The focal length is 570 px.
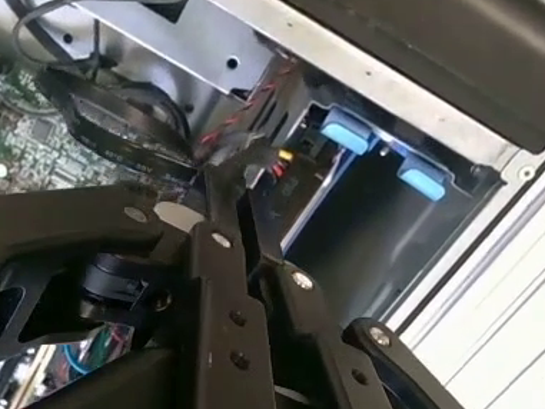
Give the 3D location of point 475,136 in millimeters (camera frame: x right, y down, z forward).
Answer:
(63, -21, 187)

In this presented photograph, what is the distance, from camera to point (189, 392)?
7.5cm

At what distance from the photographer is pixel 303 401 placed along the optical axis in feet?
0.309

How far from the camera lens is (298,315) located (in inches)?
4.46

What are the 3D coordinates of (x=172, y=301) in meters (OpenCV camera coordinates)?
(-0.019, 0.018, 0.105)

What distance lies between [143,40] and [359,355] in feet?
0.601

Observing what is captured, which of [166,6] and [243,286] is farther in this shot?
[166,6]

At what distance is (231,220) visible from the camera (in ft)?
0.455

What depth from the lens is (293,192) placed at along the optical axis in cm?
21.2

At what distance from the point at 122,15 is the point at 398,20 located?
0.402 ft

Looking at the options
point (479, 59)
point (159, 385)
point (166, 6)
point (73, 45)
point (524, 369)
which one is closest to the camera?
point (159, 385)

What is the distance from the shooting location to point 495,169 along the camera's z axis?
19.1 centimetres

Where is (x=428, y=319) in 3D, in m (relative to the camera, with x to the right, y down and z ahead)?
(0.108, 0.081, 0.407)

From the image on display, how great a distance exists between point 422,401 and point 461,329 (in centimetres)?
32.4

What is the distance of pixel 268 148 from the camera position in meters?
0.203

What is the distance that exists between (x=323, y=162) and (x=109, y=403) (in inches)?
5.83

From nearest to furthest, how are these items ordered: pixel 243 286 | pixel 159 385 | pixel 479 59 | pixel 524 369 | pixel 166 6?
pixel 159 385 < pixel 243 286 < pixel 479 59 < pixel 166 6 < pixel 524 369

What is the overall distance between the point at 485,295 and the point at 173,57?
272mm

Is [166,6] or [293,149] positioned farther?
[166,6]

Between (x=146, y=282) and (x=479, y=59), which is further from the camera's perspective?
(x=479, y=59)

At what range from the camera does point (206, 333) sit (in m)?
0.085

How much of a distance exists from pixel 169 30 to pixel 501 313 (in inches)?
11.76

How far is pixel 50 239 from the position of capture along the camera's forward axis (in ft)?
0.298
